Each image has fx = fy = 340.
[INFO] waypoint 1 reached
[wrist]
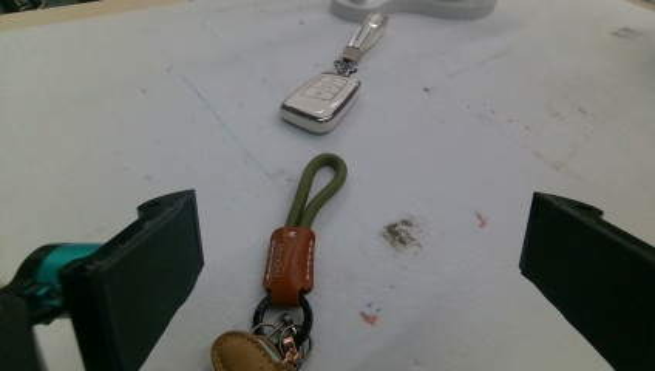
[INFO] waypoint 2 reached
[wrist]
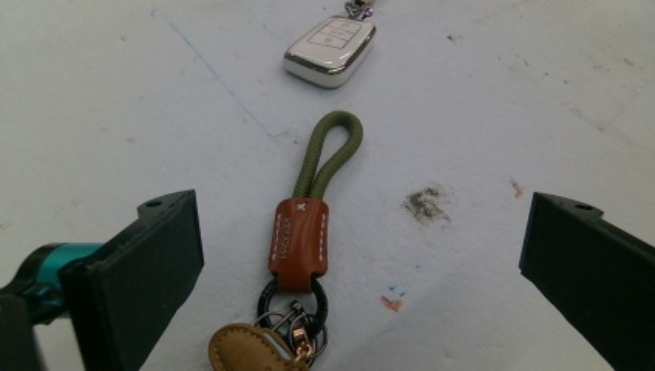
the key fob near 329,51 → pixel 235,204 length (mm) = 109
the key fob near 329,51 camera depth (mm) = 200
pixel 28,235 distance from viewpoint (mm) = 136
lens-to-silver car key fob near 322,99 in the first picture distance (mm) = 239
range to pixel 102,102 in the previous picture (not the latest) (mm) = 237
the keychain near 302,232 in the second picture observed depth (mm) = 134
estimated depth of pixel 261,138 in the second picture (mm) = 178
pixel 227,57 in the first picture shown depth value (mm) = 293
